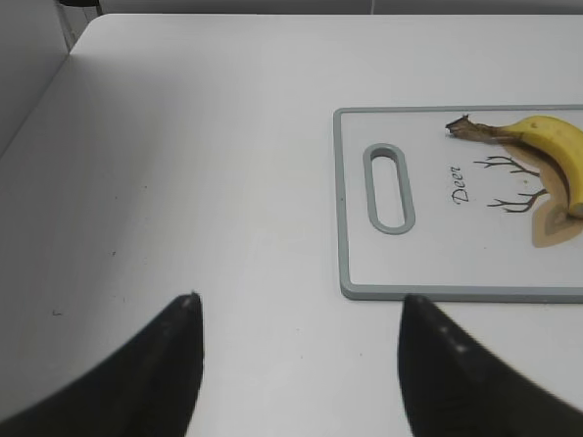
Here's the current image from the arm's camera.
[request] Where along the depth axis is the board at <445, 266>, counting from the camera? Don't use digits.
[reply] Thirty-nine centimetres.
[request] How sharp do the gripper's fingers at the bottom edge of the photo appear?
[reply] They are blurred and out of focus.
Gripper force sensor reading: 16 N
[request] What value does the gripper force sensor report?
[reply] 16 N
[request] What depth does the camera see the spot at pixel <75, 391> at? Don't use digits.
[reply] Eight centimetres.
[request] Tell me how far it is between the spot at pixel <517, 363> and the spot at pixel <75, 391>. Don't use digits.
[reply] Thirty-four centimetres.
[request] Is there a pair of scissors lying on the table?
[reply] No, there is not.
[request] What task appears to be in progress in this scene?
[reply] The gripper appears to be positioned to handle the items on the white table.
